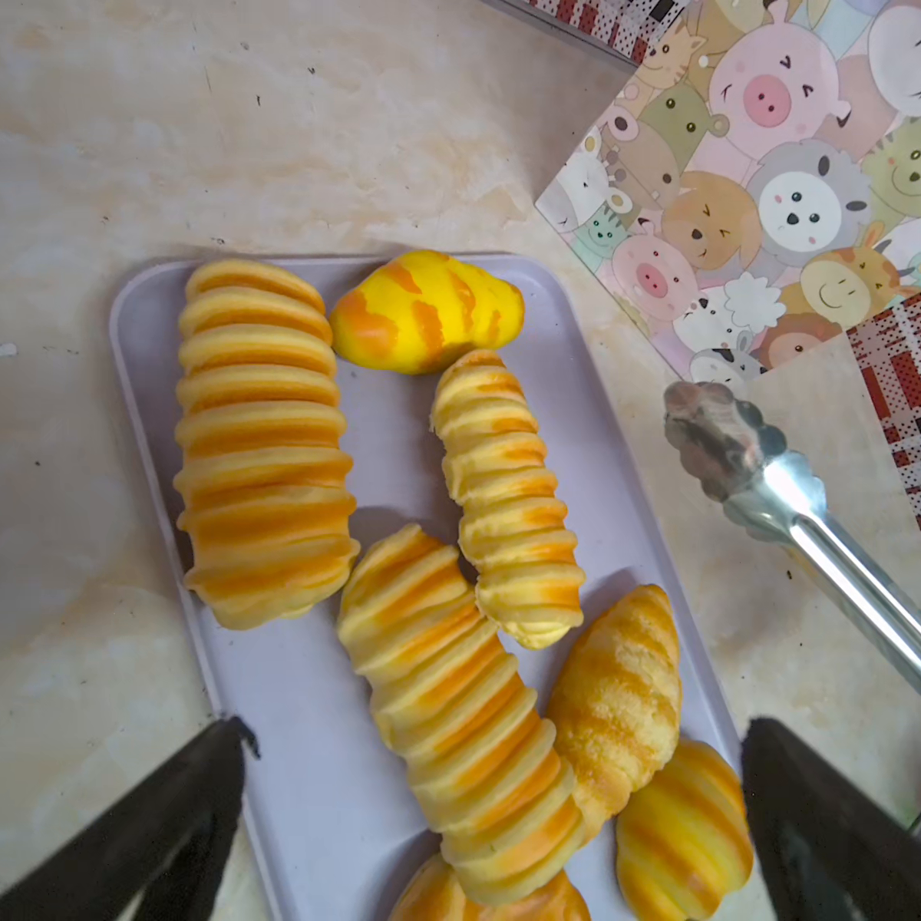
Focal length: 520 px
Q: What's the forward offset of the ridged long roll at (516, 539) from the fingertips along the tool axis? Give it in cm.
A: Close to 13.4 cm.
Q: how far do the fingers have to go forward to get to the tray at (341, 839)
Give it in cm.
A: Around 6.4 cm forward.
Q: Q: in the gripper frame, how should the end effector translate to align with the tray? Give it in cm.
A: The offset is 6.1 cm to the left and 14.1 cm down.
Q: Is the pointing axis of your fingers within 2.1 cm of the ridged long roll at (516, 539)? (Y/N)
A: N
